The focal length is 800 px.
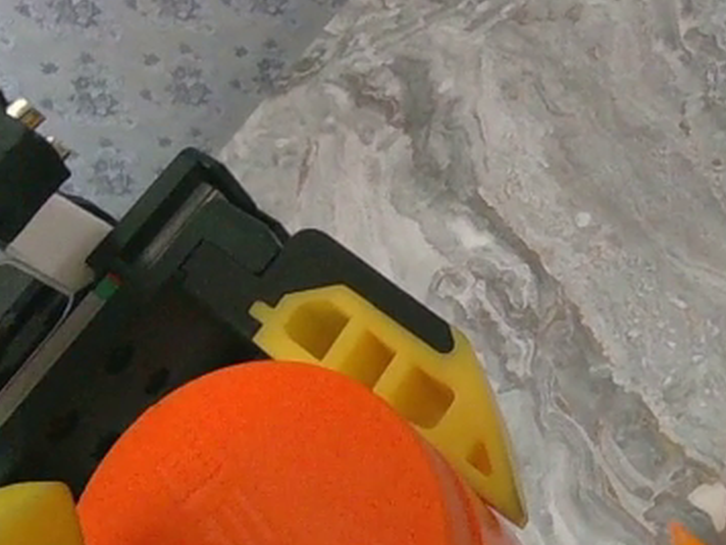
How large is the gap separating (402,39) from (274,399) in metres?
0.59

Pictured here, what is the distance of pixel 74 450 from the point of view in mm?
167

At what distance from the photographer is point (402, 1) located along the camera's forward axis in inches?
26.55

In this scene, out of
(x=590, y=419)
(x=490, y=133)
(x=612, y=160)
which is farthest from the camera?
(x=490, y=133)

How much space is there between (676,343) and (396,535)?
14.16 inches

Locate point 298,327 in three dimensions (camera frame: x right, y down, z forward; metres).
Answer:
(-0.012, 0.010, 0.159)

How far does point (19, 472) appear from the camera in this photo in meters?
0.16

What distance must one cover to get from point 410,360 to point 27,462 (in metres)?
0.07

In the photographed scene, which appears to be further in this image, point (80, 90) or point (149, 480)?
point (80, 90)

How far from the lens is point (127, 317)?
0.539 feet

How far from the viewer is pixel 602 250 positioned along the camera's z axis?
0.47 metres

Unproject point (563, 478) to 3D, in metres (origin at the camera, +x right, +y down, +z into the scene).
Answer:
(0.108, 0.110, 0.428)

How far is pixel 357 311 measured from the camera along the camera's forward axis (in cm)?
15.8

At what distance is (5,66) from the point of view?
0.69 meters

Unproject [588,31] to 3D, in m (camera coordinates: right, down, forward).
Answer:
(0.157, -0.168, 0.535)

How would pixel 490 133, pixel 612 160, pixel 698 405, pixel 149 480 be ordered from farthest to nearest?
1. pixel 490 133
2. pixel 612 160
3. pixel 698 405
4. pixel 149 480

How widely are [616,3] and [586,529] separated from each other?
13.65 inches

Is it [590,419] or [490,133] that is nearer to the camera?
[590,419]

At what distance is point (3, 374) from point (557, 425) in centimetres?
35.5

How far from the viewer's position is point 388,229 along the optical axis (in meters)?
0.58

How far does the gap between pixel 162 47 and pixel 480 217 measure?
14.80 inches

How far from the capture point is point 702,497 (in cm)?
38.1

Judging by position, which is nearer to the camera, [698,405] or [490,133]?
[698,405]
